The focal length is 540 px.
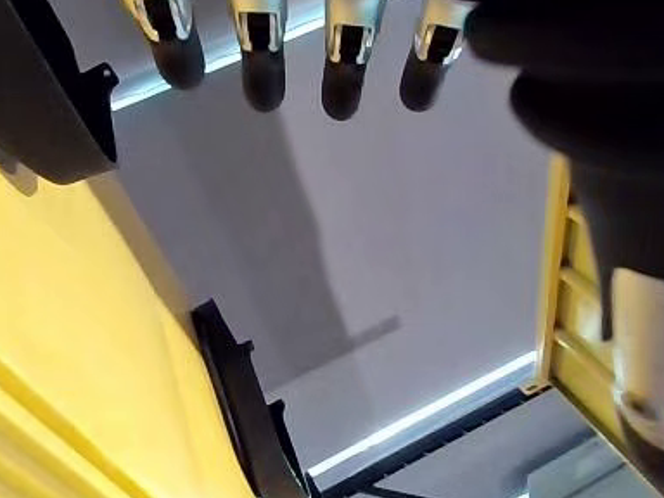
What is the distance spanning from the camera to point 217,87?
0.896m

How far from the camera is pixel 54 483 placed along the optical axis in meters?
0.188

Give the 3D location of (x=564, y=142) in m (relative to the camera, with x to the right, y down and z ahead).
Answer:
(0.029, -0.013, 0.069)

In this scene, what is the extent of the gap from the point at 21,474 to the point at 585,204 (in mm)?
193

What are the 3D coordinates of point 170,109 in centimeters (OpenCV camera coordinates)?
(-26.7, -22.8, 89.1)

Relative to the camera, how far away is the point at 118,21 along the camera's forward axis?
79.6 cm

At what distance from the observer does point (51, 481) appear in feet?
0.611

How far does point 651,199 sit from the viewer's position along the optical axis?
65mm

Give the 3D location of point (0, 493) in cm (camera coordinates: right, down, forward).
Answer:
(-11.4, 8.5, 17.7)

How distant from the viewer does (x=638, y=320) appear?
0.089 meters

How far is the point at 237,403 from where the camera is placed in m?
0.559

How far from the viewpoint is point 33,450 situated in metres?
0.174

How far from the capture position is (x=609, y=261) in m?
0.084
